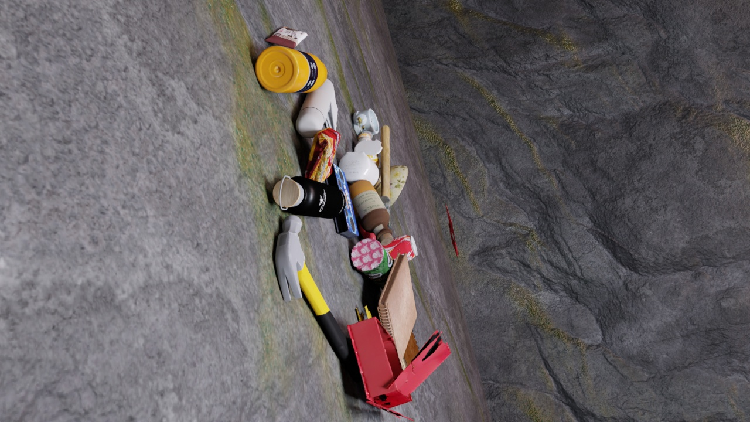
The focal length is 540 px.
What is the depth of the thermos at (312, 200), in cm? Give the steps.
Edges: (272, 189), (344, 206)
Physical span across the view: about 12.1 cm
Span in the image = sqrt((344 - 272)^2 + (206 - 189)^2) = 74 px
Depth = focal length * physical span / span in the image = 540 * 12.1 / 74 = 88.3 cm
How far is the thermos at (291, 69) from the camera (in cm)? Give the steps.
Edges: (254, 69), (326, 69)
Physical span across the view: about 13.3 cm
Span in the image = 326 - 254 = 72 px
Depth = focal length * physical span / span in the image = 540 * 13.3 / 72 = 99.8 cm
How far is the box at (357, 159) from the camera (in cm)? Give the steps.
Edges: (372, 140), (372, 184)
Physical span across the view: about 10.7 cm
Span in the image = 184 - 140 = 44 px
Depth = focal length * physical span / span in the image = 540 * 10.7 / 44 = 131.3 cm
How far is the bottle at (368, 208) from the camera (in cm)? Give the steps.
Edges: (359, 180), (385, 244)
Physical span across the view: about 15.4 cm
Span in the image = sqrt((385 - 359)^2 + (244 - 180)^2) = 69 px
Depth = focal length * physical span / span in the image = 540 * 15.4 / 69 = 120.5 cm
